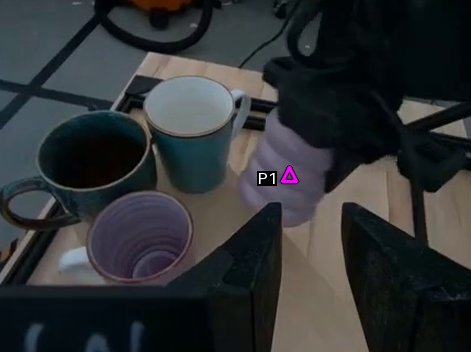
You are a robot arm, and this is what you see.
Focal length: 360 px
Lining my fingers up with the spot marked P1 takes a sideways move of 0.8 cm left.
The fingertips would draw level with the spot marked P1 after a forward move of 18.6 cm.
